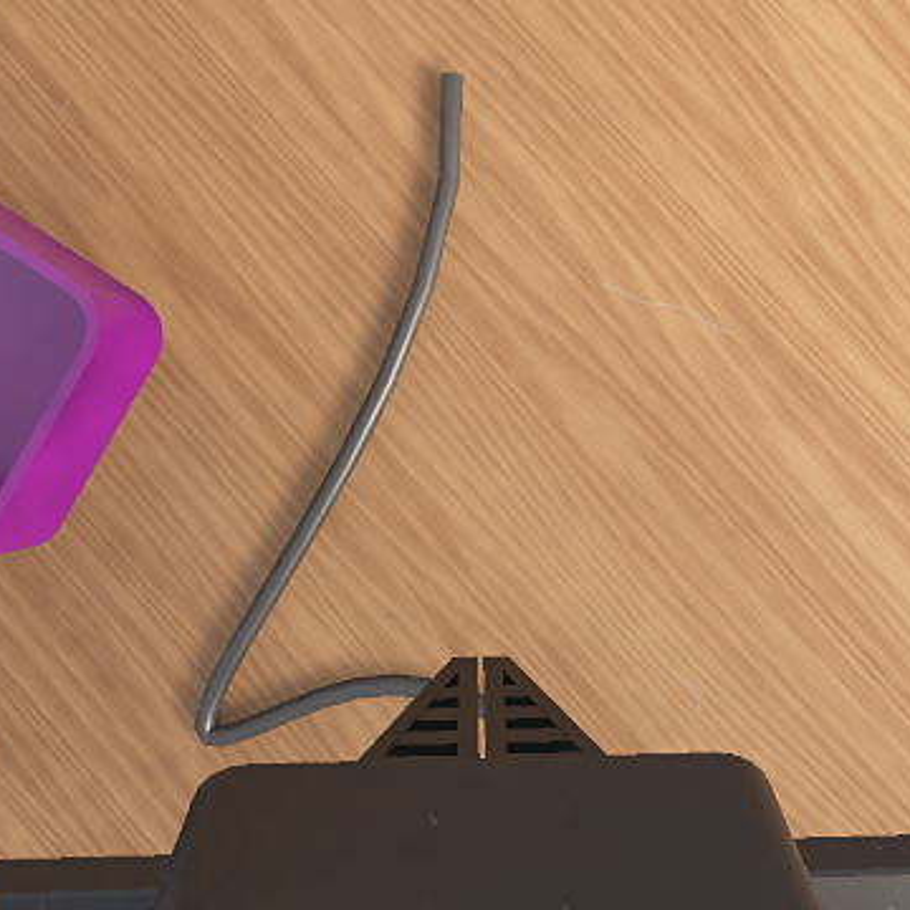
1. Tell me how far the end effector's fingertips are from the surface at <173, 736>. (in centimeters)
about 13.0 cm
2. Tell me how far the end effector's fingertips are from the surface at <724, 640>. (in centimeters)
about 9.7 cm
